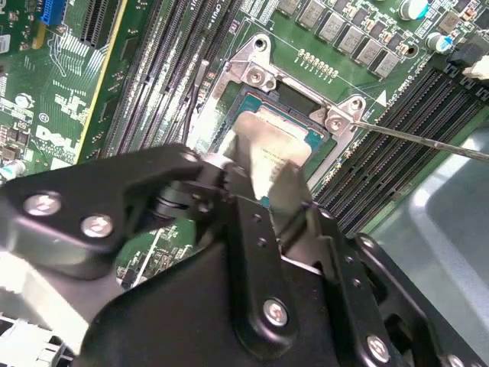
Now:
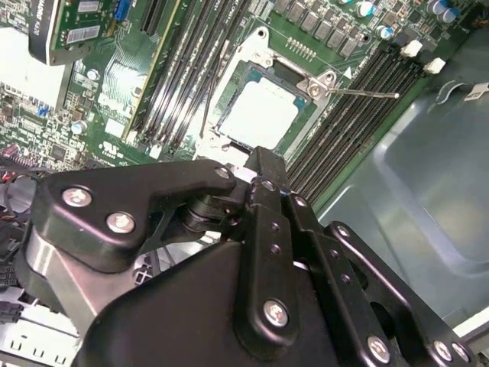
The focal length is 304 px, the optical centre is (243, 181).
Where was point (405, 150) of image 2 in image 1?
[462, 207]
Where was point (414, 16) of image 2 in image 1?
[485, 18]
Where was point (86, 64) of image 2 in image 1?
[13, 86]
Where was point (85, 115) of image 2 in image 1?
[20, 154]
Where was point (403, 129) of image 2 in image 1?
[455, 172]
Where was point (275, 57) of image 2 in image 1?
[280, 78]
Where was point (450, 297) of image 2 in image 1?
out of view
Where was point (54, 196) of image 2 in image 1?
on the gripper
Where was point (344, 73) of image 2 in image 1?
[377, 99]
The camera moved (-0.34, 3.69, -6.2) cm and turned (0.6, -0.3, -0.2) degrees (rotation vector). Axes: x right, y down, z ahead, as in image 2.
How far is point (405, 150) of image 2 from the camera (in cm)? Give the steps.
In image 1: (462, 207)
Lens distortion: small
With the camera's turn undone = (462, 207) rotated by (-0.6, 0.3, 0.2) degrees = (465, 211)
Shift in y = 211 − 150 = 61 px
Pixels from centre = 211 − 181 = 30 px
Depth = (focal length × move down − pixels from centre × move ahead) / shift = (304 × 3.69 − 30 × (-6.2)) / 61 = (1121.76 − (-186)) / 61 = 1307.76 / 61 = 21.4 cm
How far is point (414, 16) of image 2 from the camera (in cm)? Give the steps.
In image 1: (485, 18)
Lens distortion: small
With the camera's turn undone = (485, 18) rotated by (-0.6, 0.3, 0.2) degrees = (487, 22)
Shift in x = 487 − 414 = 73 px
Pixels from centre = 487 − 243 = 244 px
Depth = (focal length × move right − pixels from centre × move ahead) / shift = (304 × (-0.34) − 244 × (-6.2)) / 73 = (-103.36 − (-1512.8)) / 73 = 1409.44 / 73 = 19.3 cm
